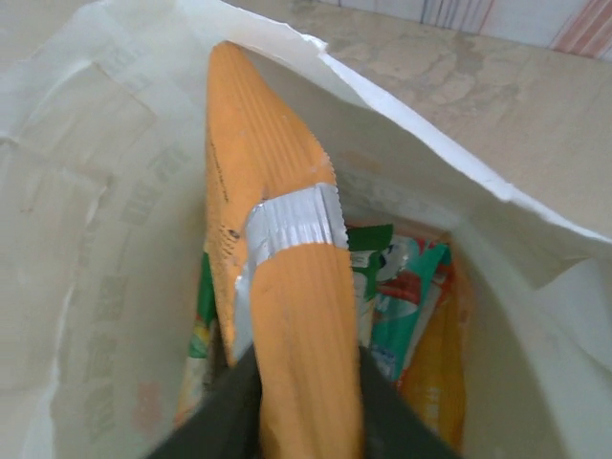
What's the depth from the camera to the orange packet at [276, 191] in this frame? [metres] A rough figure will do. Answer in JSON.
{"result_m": 0.09}
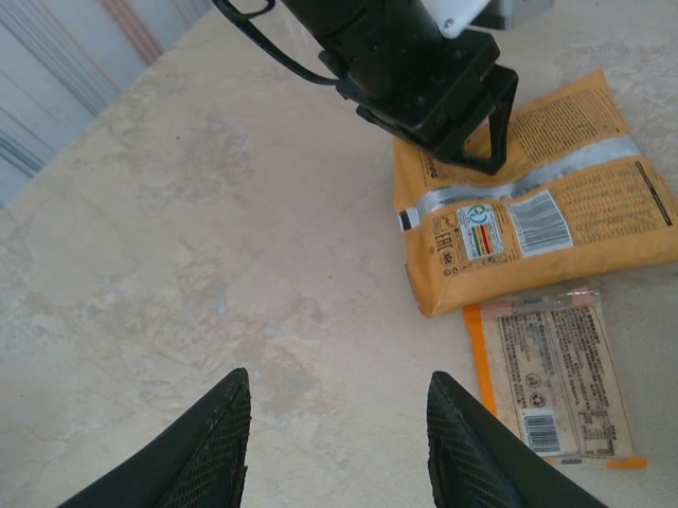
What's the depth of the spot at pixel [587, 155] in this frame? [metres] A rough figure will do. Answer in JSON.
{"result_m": 0.28}
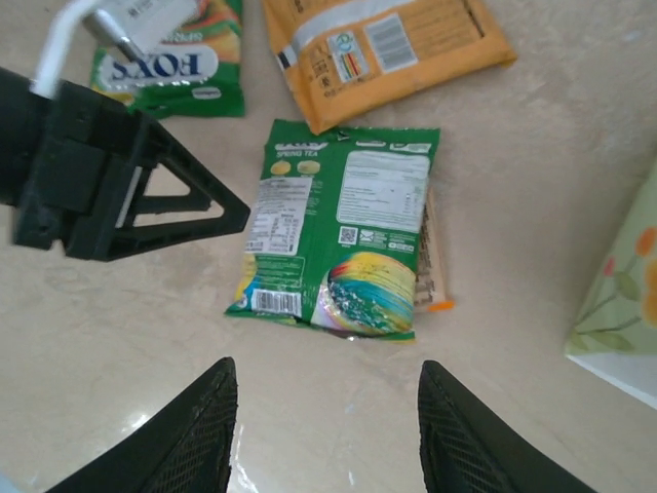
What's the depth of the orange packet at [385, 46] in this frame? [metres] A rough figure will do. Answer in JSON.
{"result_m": 0.32}
